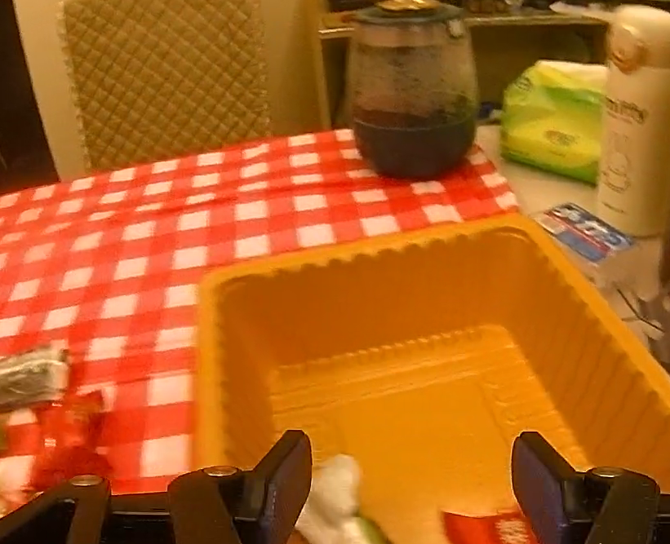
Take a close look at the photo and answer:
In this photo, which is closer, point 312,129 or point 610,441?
point 610,441

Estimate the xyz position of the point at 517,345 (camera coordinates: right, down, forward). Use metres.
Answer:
(0.113, 0.045, 0.364)

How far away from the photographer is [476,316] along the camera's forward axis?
1.255 ft

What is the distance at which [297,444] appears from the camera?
11.8 cm

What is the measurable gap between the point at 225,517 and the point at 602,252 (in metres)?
0.374

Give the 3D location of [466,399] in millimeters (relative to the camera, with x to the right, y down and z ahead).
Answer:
(74, 73, 337)

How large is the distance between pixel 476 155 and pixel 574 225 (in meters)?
0.197

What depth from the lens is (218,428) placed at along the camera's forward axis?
0.259 metres

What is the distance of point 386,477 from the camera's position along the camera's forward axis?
30.0 cm

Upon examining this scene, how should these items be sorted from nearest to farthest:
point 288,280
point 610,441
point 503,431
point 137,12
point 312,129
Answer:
1. point 610,441
2. point 503,431
3. point 288,280
4. point 137,12
5. point 312,129

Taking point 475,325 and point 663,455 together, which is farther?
point 475,325

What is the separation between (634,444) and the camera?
0.251m

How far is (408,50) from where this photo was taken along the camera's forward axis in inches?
20.09

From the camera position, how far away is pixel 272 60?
1.370 m

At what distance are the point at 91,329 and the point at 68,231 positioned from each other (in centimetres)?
17.6

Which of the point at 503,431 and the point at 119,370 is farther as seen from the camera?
the point at 119,370

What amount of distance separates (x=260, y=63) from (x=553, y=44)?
634 mm

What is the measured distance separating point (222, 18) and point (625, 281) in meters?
0.996

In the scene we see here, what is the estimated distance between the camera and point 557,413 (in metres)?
0.314

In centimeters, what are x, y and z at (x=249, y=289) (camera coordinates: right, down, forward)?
(-5.1, 1.0, 35.7)

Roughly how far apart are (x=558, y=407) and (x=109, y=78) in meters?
1.131

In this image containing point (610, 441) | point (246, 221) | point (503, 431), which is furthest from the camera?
point (246, 221)

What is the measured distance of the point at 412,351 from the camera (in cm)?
37.5
